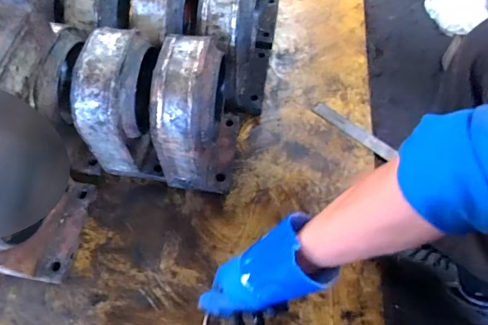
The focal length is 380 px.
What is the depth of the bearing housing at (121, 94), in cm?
78.6
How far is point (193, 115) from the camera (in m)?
0.704
